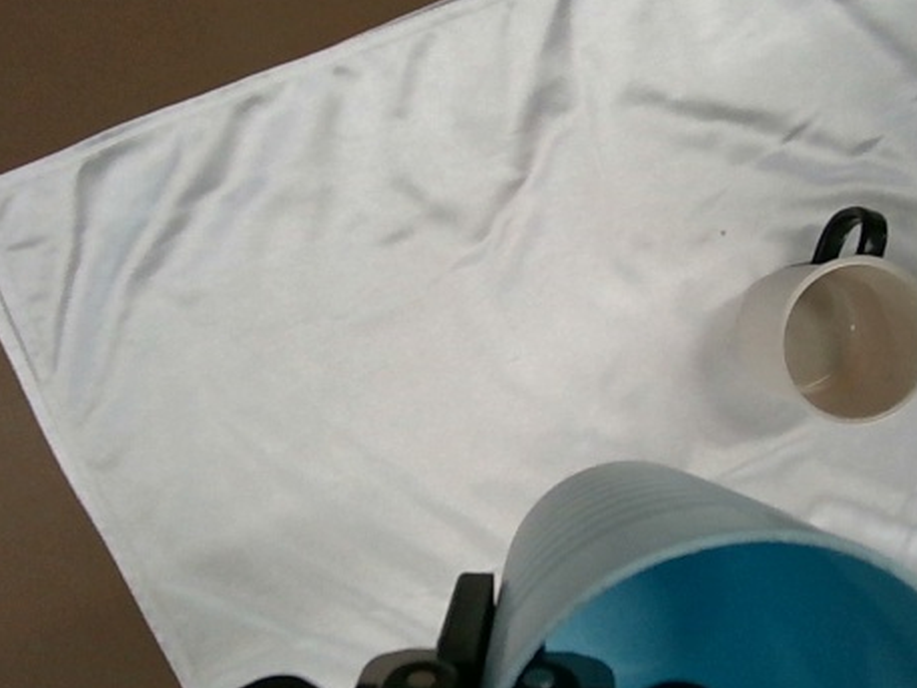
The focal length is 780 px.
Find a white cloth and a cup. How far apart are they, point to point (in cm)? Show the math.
White cloth: pixel (326, 309), depth ≈ 49.0 cm
Cup: pixel (833, 329), depth ≈ 51.9 cm
Offset in the image plane ≈ 33.1 cm
Depth offset = 51.9 − 49.0 = 2.9 cm
Straight-line distance = √(offset in the image plane² + depth offset²) = √(33.1² + 2.9²) = 33.2 cm
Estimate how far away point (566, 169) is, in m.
0.496
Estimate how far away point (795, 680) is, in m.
0.173
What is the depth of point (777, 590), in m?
0.177
